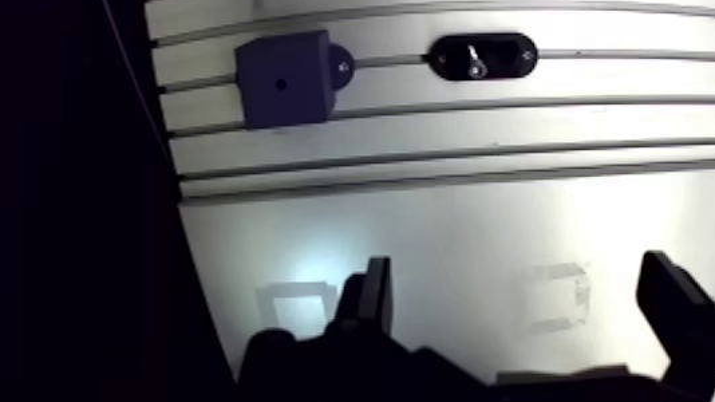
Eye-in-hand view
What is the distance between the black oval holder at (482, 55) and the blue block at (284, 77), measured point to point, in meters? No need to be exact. Around 0.18 m
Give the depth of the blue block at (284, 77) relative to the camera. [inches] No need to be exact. Around 16 in
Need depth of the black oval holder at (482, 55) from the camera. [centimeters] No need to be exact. Around 47 cm
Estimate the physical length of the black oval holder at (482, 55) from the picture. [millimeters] Around 108 mm
